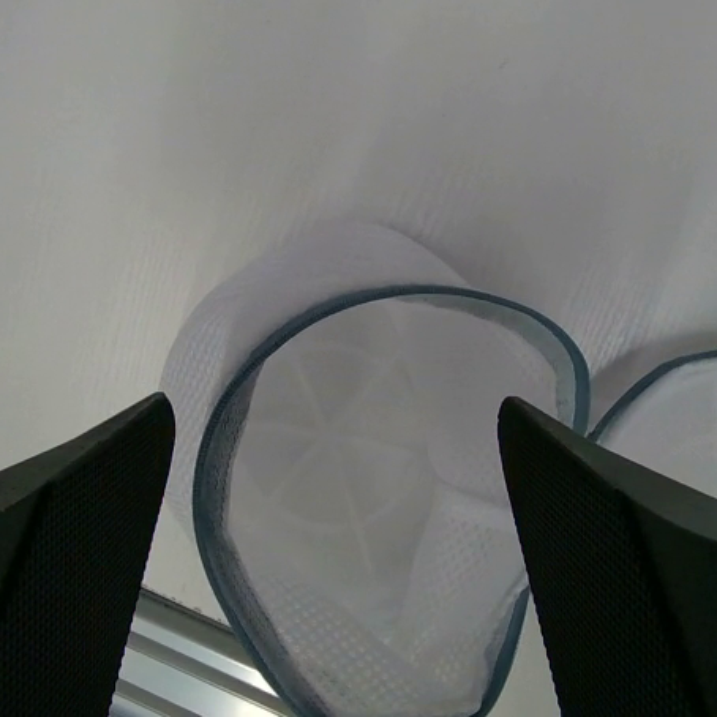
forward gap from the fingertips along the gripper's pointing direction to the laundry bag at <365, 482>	2.0 in.
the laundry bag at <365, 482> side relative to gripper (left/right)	Right.
